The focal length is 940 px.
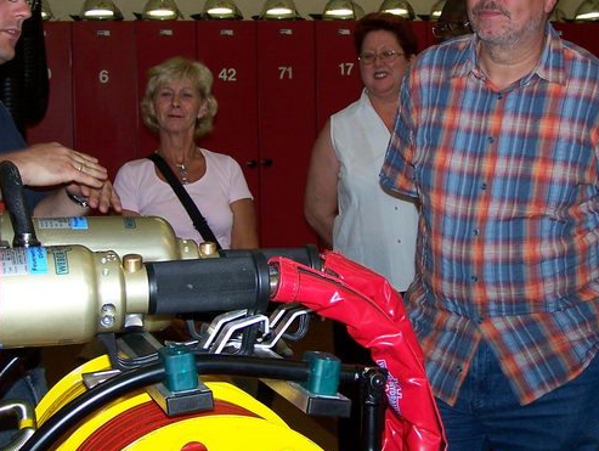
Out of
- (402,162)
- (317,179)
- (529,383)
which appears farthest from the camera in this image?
(317,179)

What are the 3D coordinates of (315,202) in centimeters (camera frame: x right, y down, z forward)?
(6, -9, 348)

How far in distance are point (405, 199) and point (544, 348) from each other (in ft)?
3.39

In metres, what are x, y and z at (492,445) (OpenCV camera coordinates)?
(0.45, 0.51, 2.25)

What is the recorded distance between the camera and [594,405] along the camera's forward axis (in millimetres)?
2207

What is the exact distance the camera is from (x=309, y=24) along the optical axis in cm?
780

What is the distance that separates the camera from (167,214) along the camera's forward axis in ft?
11.4

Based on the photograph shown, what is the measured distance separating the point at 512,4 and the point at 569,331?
771mm

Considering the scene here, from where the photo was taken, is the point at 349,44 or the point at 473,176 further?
the point at 349,44

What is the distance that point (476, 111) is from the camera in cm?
225

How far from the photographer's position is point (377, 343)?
3.77 ft

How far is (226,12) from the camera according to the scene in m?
7.72

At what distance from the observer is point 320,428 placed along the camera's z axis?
4.42m

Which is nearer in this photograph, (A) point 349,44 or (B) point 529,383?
(B) point 529,383

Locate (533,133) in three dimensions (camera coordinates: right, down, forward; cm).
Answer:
(55, -22, 219)

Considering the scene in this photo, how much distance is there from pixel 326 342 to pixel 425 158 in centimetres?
431

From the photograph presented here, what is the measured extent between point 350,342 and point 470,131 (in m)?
1.07

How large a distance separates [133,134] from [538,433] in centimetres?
588

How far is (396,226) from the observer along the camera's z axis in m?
3.13

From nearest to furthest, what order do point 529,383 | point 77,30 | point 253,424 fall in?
point 253,424
point 529,383
point 77,30

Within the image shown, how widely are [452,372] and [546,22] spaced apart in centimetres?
88

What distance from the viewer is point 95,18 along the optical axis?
24.7 ft

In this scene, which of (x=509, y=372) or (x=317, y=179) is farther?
(x=317, y=179)
